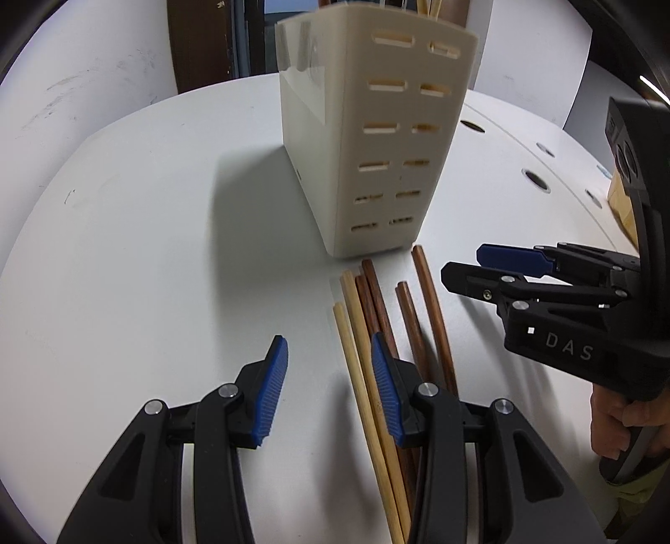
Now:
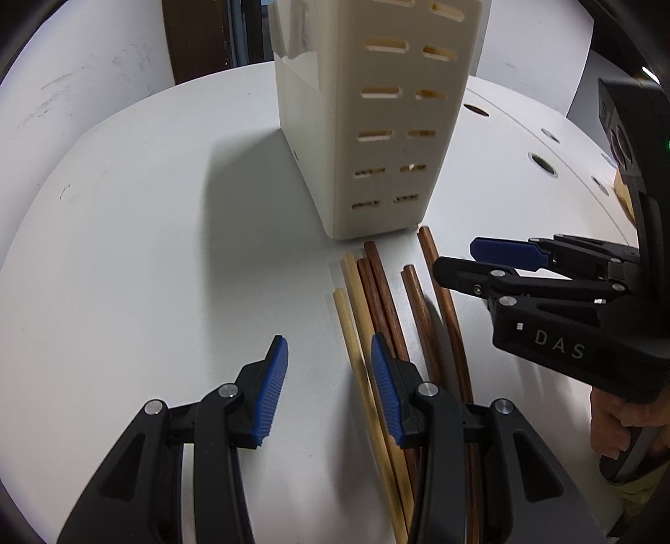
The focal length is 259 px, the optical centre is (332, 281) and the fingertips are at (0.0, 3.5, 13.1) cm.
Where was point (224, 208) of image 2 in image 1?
[230, 223]
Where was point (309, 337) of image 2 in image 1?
[310, 345]
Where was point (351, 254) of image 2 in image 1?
[350, 271]
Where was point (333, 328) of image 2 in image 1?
[333, 338]
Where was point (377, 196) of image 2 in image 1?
[375, 219]
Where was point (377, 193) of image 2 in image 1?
[375, 216]
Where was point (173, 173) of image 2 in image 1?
[180, 185]
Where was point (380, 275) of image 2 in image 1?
[376, 290]
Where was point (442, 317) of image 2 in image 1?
[432, 330]
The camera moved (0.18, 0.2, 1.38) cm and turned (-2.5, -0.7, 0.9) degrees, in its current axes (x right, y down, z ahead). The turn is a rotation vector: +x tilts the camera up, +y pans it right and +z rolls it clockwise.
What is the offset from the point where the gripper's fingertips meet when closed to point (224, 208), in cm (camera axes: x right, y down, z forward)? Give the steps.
Same point in image 1: (230, 223)
Lens distortion: small
With the camera's turn undone = (230, 223) rotated by (2.5, 0.7, -0.9) degrees = (232, 213)
Disparity in x = 232 - 224 = 8 px, too small to triangulate
Depth by eye ≈ 19.7 cm
Right of the camera ≈ -9.0 cm
Down from the camera ≈ -6.2 cm
Offset = (right, down, depth) - fingertips = (-9.0, -6.2, 19.7) - (0.0, 3.5, 13.1) = (-9.0, -9.7, 6.6) cm
If I closed now, would that point be between the fingertips? no
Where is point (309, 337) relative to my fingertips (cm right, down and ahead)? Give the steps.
Same point in image 1: (310, 345)
Lens distortion: small
With the camera's turn undone = (310, 345) rotated by (2.5, 0.7, -0.9) degrees = (314, 333)
Disparity in x = 314 - 309 = 5 px, too small to triangulate
Depth by eye ≈ 14.4 cm
Right of the camera = (x - centre x) × depth / focal length = (309 - 332) × 14.4 / 259 = -1.3 cm
Down from the camera = (y - centre y) × depth / focal length = (337 - 281) × 14.4 / 259 = 3.1 cm
Offset = (right, down, depth) - fingertips = (-1.3, 3.1, 14.4) - (0.0, 3.5, 13.1) = (-1.3, -0.4, 1.3) cm
If I closed now, would that point be between the fingertips? maybe
